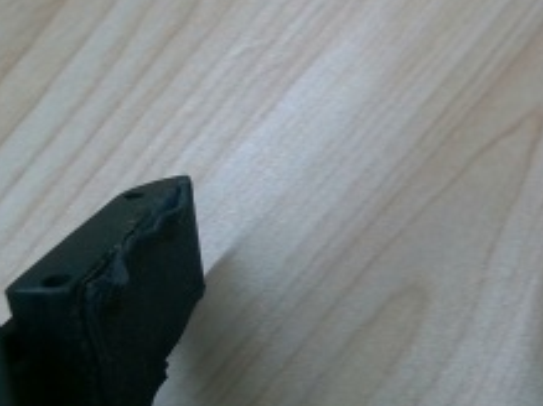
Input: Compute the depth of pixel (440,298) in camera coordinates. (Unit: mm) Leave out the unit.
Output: 96
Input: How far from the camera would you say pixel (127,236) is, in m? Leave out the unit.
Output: 0.07
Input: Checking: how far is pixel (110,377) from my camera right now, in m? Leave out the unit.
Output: 0.06
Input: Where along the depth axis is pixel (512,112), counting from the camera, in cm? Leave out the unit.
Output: 11
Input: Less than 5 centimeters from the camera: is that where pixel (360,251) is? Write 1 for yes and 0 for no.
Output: 0
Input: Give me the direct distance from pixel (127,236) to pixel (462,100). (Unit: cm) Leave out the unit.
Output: 8
